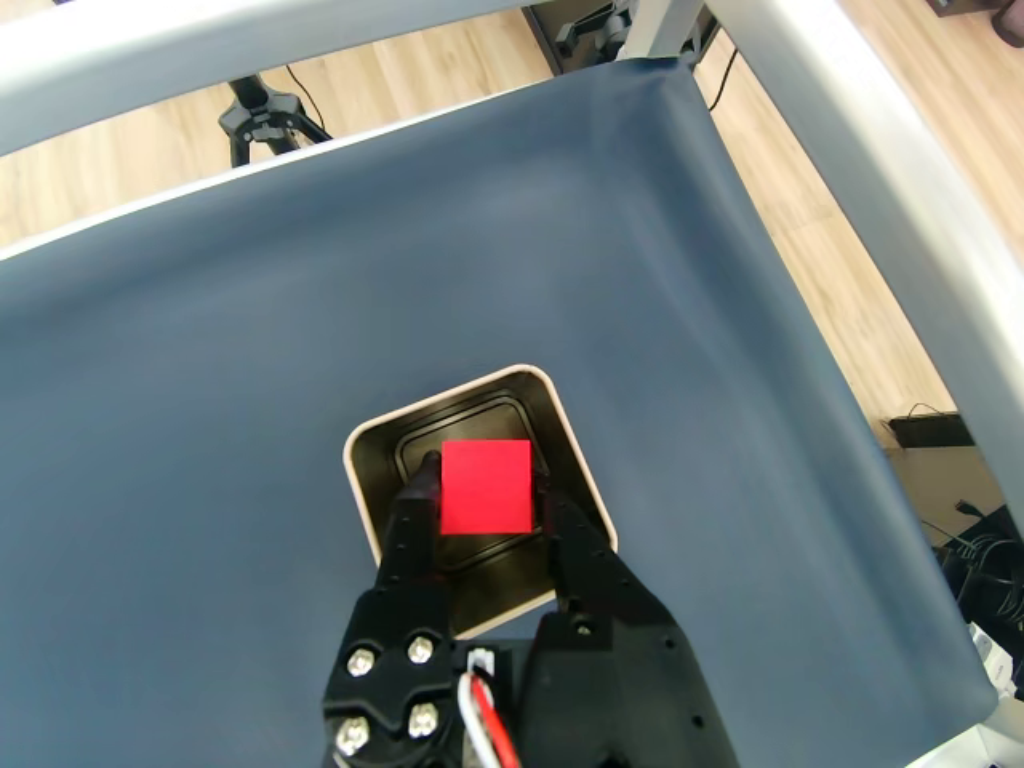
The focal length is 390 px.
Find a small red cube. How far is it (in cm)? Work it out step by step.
Position in the image: (485, 472)
Opposite edges: (486, 440), (486, 533)
Apparent span = 533 - 440 = 93 px
Physical span ~ 3.4 cm
Distance from the camera = focal length * physical span / apparent span = 390 * 3.4 / 93 = 14.3 cm
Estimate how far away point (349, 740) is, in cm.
7.0
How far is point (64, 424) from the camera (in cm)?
18.4
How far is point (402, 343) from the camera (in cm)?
20.7
